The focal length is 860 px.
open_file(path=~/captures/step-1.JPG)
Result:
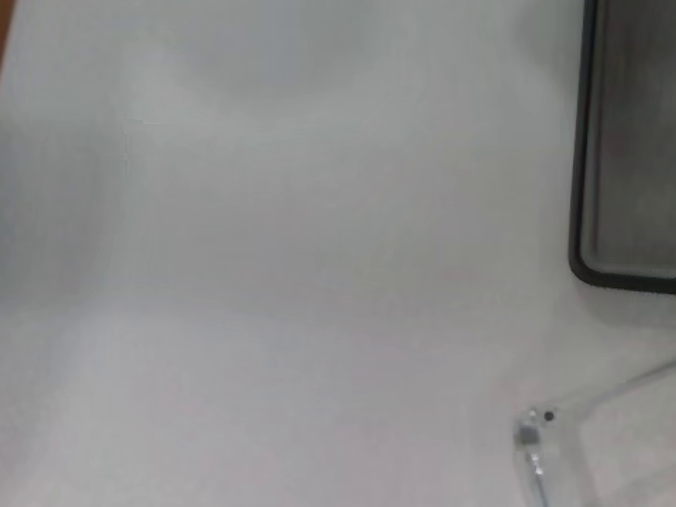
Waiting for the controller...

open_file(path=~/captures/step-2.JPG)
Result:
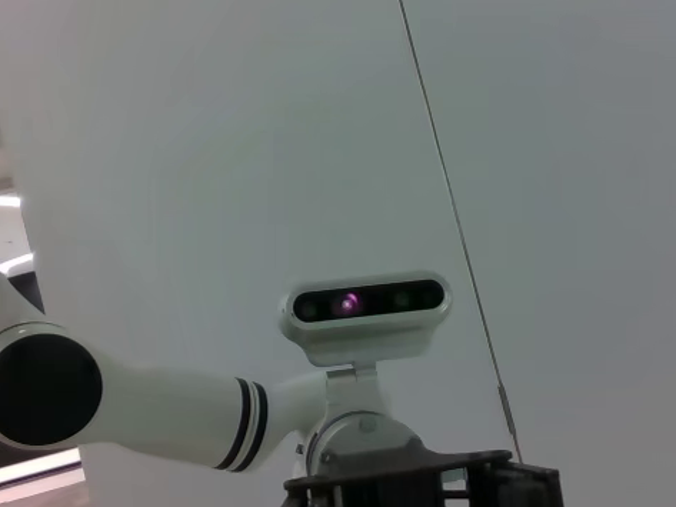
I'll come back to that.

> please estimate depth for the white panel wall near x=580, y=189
769 mm.
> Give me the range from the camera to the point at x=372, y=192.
772 mm.
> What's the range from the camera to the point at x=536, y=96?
772 mm.
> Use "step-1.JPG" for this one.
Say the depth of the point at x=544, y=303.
266 mm.
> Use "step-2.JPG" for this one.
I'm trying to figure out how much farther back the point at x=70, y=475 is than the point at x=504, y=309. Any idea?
4719 mm.
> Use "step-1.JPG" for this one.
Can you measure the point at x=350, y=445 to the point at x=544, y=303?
73 mm.
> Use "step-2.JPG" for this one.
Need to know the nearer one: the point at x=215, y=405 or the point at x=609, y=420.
The point at x=215, y=405.
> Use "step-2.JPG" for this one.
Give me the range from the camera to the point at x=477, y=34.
774 mm.
